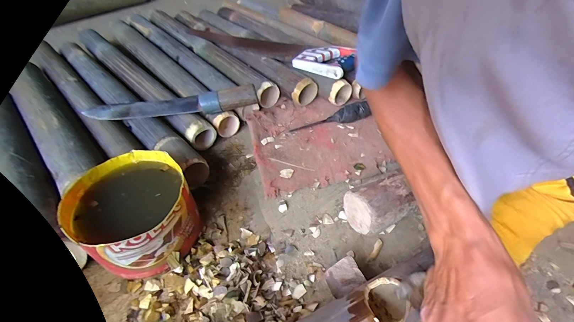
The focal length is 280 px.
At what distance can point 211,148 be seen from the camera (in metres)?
0.552

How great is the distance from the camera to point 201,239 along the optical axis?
16.67 inches

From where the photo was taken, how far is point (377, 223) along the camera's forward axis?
0.396m

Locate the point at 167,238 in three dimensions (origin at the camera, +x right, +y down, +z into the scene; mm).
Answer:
(-150, 98, 353)

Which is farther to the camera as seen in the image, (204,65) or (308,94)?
(204,65)

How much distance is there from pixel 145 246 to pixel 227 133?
294mm

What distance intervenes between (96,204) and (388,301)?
1.292ft

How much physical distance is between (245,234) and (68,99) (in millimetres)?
493

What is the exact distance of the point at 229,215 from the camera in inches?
17.98

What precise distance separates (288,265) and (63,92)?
616mm

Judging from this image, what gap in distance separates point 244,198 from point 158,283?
176 mm

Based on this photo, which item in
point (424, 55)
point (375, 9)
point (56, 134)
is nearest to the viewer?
point (424, 55)

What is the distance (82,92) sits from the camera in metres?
0.611

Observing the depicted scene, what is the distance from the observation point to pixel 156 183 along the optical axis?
40.6cm

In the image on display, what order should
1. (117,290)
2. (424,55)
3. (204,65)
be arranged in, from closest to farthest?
(424,55), (117,290), (204,65)

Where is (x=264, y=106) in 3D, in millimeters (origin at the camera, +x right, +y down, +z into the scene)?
(-50, -121, 627)

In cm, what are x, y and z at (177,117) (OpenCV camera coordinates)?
(-20.9, -8.4, 53.7)

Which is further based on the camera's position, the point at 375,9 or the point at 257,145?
the point at 257,145

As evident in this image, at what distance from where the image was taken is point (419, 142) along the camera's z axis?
0.272 metres

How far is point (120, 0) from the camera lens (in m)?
1.314

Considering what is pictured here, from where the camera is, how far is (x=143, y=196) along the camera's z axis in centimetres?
38.7

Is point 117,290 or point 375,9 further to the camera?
point 117,290

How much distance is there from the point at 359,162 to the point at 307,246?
19.7 cm
